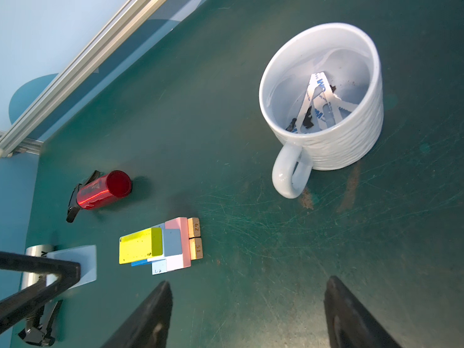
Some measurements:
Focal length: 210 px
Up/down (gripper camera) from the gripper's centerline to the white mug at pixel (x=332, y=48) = up
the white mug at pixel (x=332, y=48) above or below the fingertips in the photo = above
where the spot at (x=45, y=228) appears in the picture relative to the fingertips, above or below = above
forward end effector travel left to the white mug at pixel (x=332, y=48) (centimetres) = 15
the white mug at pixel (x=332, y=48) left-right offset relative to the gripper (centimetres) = right: 8
